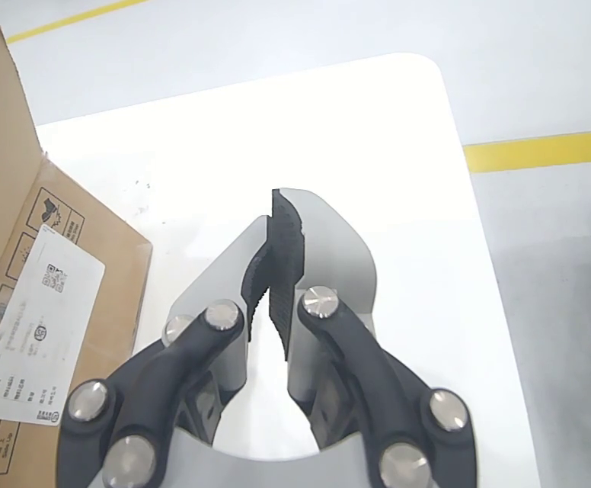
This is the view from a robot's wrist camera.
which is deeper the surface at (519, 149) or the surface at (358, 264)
the surface at (519, 149)
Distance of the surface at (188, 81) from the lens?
151 centimeters
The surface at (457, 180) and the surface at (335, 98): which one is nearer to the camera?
the surface at (457, 180)
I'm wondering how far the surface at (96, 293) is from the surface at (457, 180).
34 centimeters
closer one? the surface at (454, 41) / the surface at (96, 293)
the surface at (96, 293)
